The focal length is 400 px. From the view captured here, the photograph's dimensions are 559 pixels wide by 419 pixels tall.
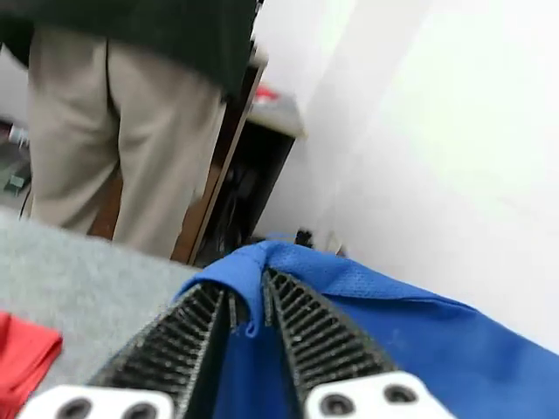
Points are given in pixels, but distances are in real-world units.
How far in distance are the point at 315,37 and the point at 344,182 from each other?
1.727ft

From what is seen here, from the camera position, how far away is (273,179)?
143.7 cm

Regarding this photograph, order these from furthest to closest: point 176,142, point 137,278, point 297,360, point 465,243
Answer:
point 465,243
point 176,142
point 137,278
point 297,360

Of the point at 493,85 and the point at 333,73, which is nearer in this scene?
the point at 493,85

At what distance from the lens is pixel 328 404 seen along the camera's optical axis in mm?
73

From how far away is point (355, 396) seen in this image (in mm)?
72

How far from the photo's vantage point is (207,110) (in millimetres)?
742

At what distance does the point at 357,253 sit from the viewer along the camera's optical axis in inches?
51.35

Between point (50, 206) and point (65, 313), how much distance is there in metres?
0.38

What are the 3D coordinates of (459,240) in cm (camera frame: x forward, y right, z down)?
(94.9, 45.3, 8.4)

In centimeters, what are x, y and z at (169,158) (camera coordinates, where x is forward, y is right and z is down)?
(76.1, -19.3, -9.0)

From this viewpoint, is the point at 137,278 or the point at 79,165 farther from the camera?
the point at 79,165

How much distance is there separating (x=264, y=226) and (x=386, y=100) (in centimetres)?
70.9

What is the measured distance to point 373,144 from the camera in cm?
132.6

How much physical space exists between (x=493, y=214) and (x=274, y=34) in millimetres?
957

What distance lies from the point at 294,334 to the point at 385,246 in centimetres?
114.6

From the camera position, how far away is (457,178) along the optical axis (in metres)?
0.99

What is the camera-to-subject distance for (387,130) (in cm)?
126.8

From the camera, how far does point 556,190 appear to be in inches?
30.21

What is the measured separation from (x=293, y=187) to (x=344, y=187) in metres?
0.22

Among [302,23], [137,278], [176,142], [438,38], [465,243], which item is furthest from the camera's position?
[302,23]

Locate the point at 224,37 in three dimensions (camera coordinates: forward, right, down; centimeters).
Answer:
(68.2, -7.6, -28.7)

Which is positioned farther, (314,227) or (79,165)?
(314,227)
